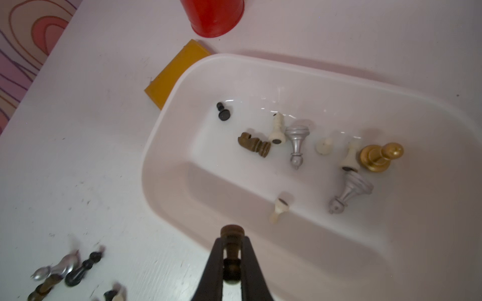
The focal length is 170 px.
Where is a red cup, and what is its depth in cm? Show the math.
Location: (213, 16)
Edge pixels: (188, 18), (240, 18)
Apparent size = 240 - 188 = 52 px
Real size ≈ 8.0 cm
Distance = focal length × real size / apparent size = 170 × 8.0 / 52 = 26.2 cm
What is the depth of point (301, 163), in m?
0.19
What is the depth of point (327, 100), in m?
0.17
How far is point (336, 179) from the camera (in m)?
0.18
